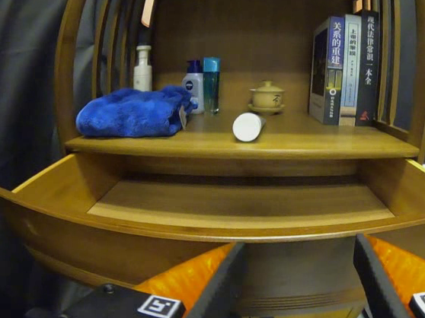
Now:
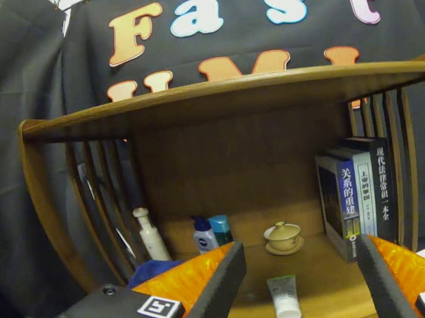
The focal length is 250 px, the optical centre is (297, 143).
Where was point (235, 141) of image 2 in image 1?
[248, 11]
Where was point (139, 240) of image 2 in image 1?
[131, 73]
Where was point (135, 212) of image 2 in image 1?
[139, 46]
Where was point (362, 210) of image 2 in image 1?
[347, 64]
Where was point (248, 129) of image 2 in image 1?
[262, 3]
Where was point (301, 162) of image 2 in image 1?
[301, 38]
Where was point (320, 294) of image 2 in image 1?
[285, 131]
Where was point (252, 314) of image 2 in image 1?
[209, 133]
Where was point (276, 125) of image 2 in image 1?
[287, 4]
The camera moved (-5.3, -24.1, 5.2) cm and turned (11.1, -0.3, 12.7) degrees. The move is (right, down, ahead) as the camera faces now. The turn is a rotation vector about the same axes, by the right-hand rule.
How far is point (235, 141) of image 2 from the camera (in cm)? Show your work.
Match in image 1: (248, 11)
Lens distortion: too large to triangulate
Depth by eye: about 57.2 cm
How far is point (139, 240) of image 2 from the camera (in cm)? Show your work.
Match in image 1: (131, 73)
Lens distortion: too large to triangulate
Depth by eye: about 42.5 cm
